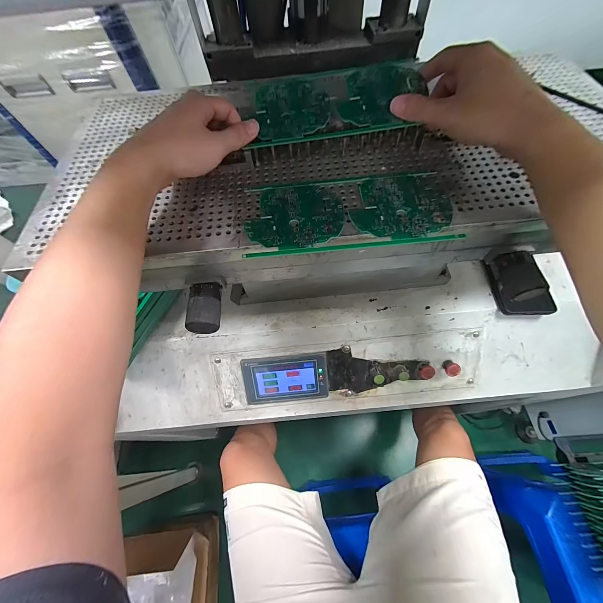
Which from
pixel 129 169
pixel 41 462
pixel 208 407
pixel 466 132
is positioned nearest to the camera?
pixel 41 462

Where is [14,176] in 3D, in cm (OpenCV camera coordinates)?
(-120.0, -52.1, 111.4)

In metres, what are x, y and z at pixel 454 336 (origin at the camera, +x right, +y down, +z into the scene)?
(0.245, 0.057, 0.427)

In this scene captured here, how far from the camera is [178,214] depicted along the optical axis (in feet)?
0.923

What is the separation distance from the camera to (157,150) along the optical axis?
0.747 feet

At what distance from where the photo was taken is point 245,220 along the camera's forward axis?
27.1 centimetres

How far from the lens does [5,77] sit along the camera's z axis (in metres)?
0.621

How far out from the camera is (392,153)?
1.005 feet

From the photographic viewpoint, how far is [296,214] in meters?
0.268

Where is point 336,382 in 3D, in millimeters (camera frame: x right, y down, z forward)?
(59, 136, 447)

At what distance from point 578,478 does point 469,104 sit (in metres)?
0.708

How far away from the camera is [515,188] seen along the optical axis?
27.0cm

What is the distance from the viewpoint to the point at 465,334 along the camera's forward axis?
42.7cm

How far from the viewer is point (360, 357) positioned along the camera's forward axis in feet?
1.419

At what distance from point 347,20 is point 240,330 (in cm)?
75.6

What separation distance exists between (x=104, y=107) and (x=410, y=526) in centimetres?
85.9

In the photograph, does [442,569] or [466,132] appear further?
[442,569]

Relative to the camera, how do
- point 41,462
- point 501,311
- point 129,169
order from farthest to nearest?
point 501,311, point 129,169, point 41,462

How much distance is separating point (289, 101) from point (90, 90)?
674 mm

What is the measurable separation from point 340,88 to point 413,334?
34.5 centimetres

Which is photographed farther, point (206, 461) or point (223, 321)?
point (206, 461)

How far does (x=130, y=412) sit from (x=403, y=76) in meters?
0.629

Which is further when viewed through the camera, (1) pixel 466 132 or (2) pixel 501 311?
(2) pixel 501 311
